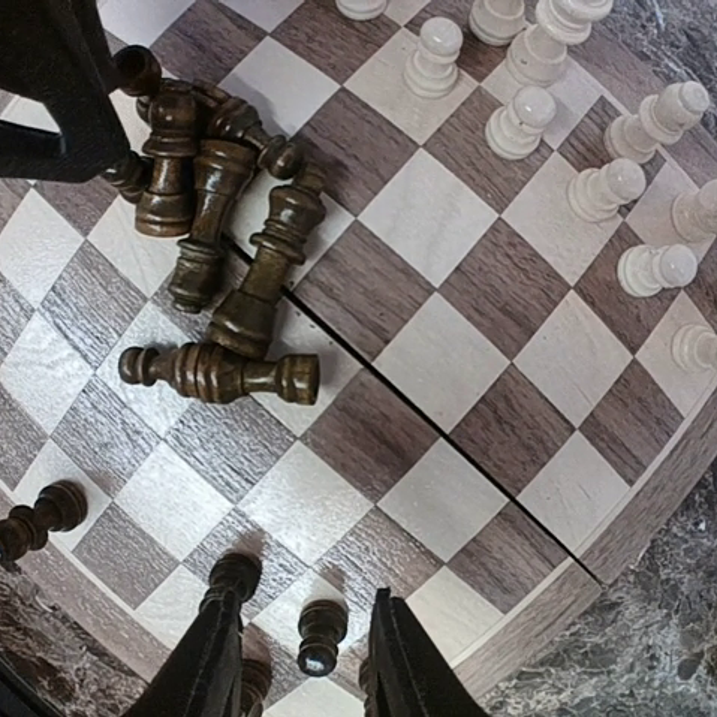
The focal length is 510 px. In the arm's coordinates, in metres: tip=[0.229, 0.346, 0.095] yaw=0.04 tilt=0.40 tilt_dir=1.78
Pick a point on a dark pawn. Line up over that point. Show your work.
Dark pawn: at (321, 636)
Where the gripper would land: (319, 521)
Gap right in the picture ≈ 0.001 m
Gap up in the picture ≈ -0.031 m
Picture right, in the arm's axes = (cos(yaw), sin(yaw)) = (cos(0.04), sin(0.04)) = (0.999, 0.040)
Picture up, in the arm's axes = (-sin(yaw), cos(yaw)) = (-0.040, 0.999)
Move = gap right × picture right + gap up × picture up = 0.001 × (0.999, 0.040) + (-0.031) × (-0.040, 0.999) = (0.002, -0.031) m
New position = tip + move = (0.229, 0.346) + (0.002, -0.031) = (0.231, 0.315) m
Distance to move = √(0.002² + (-0.031)²) = 0.031 m
Already lined up (within 0.02 m)? 0.031 ≥ 0.02, so no
